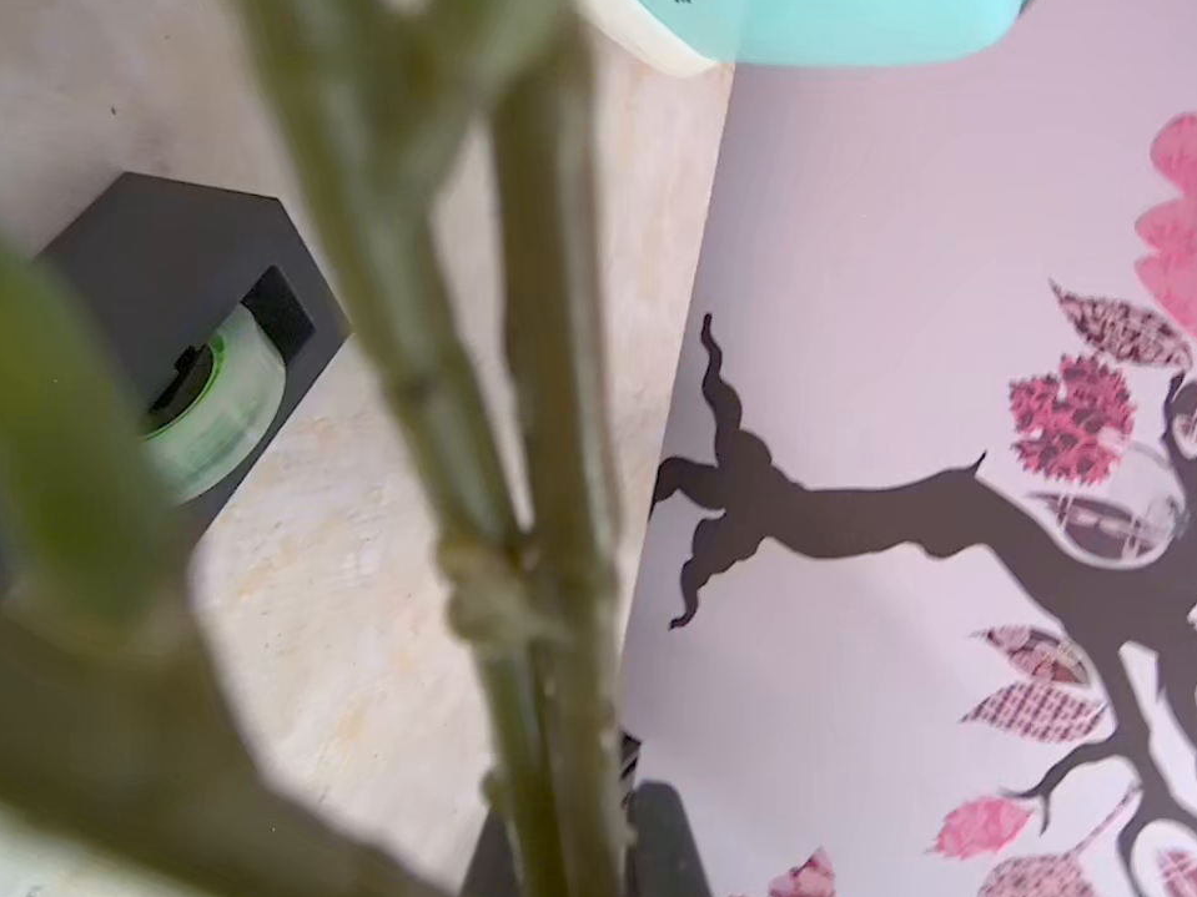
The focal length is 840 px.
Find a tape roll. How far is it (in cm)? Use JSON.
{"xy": [211, 416], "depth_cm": 17.7}
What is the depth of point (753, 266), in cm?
70.4
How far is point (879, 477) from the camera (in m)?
0.658
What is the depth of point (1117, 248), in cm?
59.3
